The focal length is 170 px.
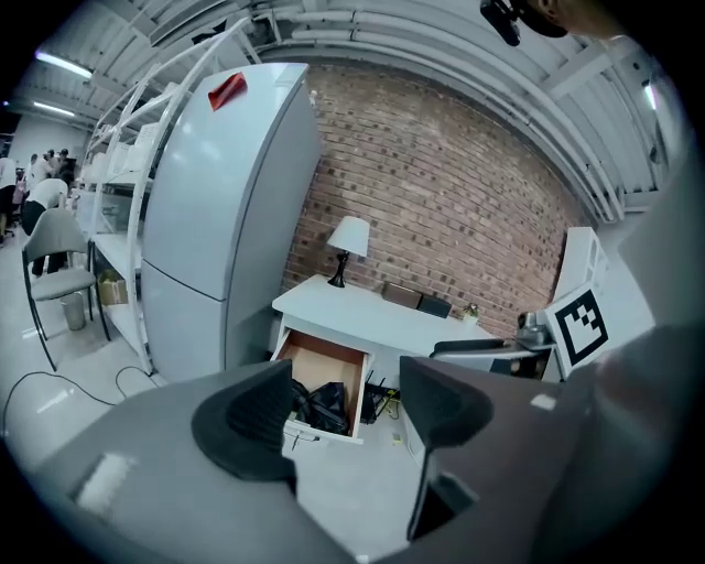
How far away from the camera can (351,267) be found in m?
1.022

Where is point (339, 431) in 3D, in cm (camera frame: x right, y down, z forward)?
(-3.0, 41.9, 36.2)

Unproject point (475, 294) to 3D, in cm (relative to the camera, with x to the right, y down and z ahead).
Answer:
(89.6, 11.2, 103.4)

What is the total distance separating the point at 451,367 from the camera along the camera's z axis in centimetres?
6.5

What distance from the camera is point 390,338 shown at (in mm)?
492

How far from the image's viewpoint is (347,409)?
1.517 feet

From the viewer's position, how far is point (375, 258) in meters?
1.011

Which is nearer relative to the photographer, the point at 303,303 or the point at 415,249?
the point at 303,303

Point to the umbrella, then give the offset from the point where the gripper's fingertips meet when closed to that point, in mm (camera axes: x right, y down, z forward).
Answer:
(321, 405), offset (-93, 307, 291)

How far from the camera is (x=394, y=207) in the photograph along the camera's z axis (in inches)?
37.76

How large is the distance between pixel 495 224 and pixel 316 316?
4.412ft

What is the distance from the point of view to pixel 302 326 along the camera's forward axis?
50.7cm

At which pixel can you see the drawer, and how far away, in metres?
(331,364), 0.599 metres

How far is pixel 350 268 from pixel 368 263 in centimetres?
11.2

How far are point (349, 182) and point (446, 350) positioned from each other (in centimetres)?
104.8

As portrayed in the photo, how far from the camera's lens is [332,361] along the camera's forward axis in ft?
1.996

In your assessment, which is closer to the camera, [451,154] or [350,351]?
[350,351]

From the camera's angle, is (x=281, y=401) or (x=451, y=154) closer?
(x=281, y=401)

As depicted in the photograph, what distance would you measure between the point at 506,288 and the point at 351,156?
147.9 centimetres
